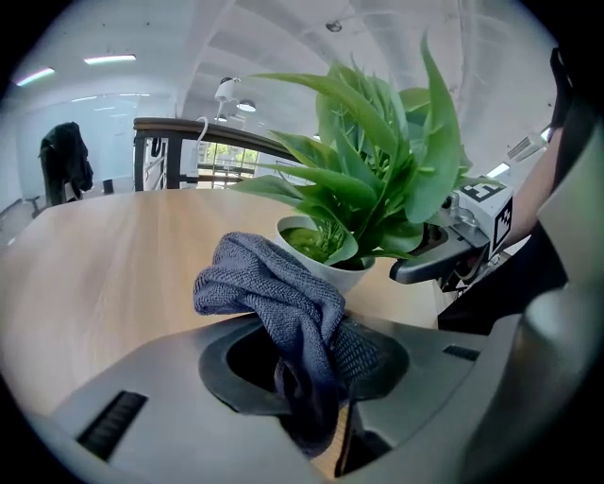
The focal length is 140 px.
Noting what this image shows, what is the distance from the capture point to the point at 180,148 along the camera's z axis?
416 millimetres

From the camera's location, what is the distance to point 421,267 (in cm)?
10.7

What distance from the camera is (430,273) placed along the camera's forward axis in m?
0.108

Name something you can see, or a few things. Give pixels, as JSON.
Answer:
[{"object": "crumpled grey-blue cloth", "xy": [272, 291]}, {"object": "pot", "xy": [332, 269]}]

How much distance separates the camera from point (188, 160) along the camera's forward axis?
1.532 ft

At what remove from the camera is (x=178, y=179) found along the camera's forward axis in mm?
479

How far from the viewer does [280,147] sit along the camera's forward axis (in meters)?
0.735

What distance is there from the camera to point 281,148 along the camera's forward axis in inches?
29.24

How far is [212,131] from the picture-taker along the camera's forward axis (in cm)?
45.0
